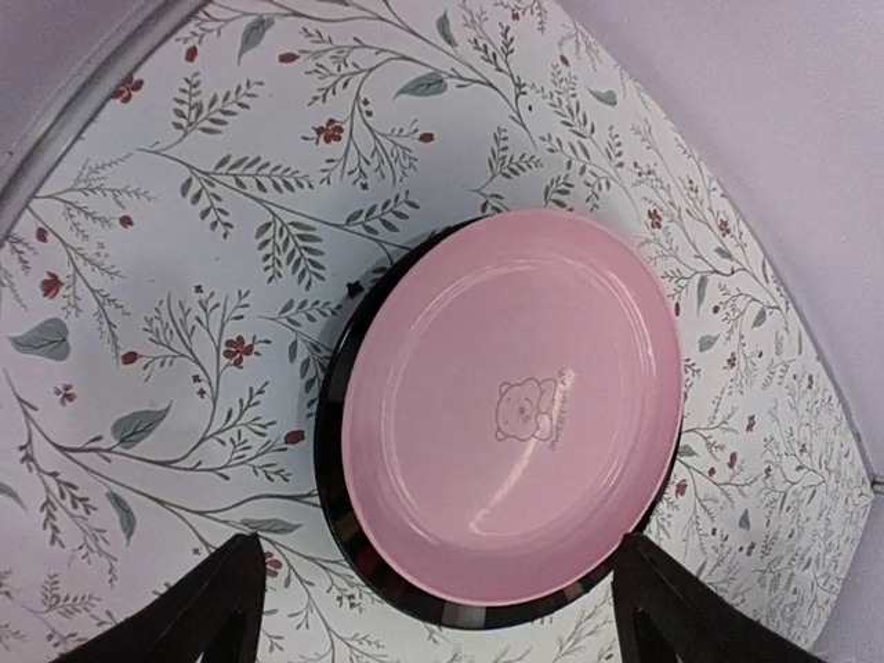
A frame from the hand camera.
1. Keeping the gripper still, would the pink plate at [518, 416] need to go left to be in line with it?
Yes
2. Is 6.4 centimetres forward too far, in the sense that the gripper's fingertips would go past the dark-rimmed plate at [337, 456]?
No
3. Pretend the robot grabs the pink plate at [518, 416] and brings it to the dark-rimmed plate at [337, 456]. Does the gripper carry it left or right in the frame?
left
